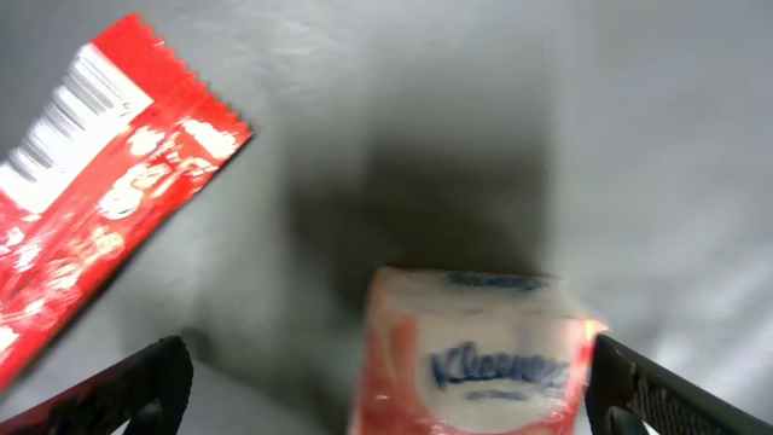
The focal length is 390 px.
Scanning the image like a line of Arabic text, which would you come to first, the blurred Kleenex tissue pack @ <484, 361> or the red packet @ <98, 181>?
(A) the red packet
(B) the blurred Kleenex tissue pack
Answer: B
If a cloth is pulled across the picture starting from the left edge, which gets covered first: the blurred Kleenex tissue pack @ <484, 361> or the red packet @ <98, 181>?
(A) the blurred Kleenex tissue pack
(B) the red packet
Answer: B
